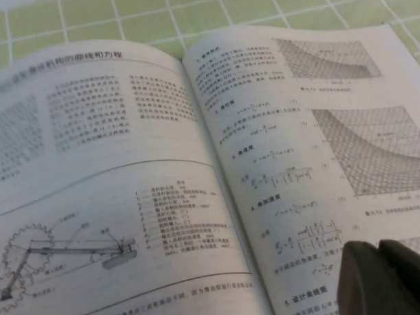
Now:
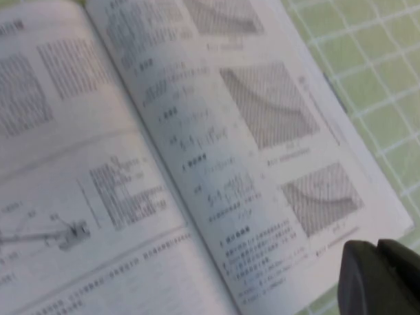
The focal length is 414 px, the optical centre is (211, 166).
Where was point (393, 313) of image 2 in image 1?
on the gripper
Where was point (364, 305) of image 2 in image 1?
on the gripper
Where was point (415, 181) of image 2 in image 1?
out of view
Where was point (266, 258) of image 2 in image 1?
out of view
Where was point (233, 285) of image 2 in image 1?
out of view
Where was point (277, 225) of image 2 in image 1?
hidden
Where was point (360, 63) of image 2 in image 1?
out of view
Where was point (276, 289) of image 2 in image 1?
out of view
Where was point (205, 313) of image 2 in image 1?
out of view
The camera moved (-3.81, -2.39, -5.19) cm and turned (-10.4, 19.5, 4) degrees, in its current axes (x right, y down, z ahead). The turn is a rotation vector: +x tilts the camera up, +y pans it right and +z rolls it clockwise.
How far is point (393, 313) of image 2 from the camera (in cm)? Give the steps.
Same point in image 1: it moves with the camera, so can't triangulate
Estimated depth ≈ 7.6 cm
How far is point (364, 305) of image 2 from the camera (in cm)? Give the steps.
Same point in image 1: it moves with the camera, so can't triangulate
Estimated depth ≈ 8.2 cm
